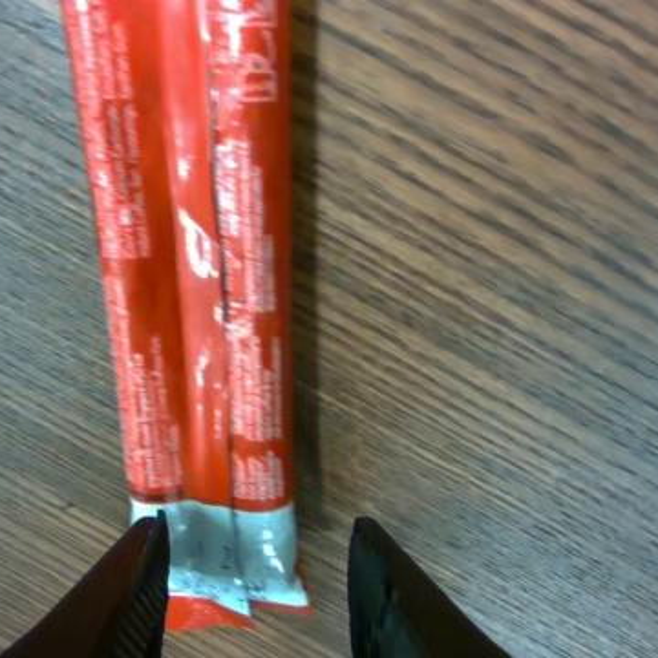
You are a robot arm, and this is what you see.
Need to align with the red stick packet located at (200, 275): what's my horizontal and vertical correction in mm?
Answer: Left by 8 mm / up by 43 mm.
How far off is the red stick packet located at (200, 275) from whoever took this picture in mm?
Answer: Approximately 85 mm.
